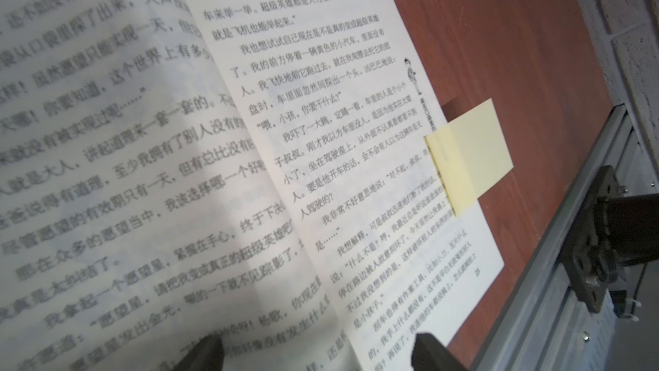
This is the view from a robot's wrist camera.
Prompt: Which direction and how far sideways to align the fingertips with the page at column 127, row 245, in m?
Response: left 0.067 m

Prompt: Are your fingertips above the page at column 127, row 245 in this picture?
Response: no

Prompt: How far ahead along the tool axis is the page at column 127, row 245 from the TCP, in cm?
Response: about 1.0 cm

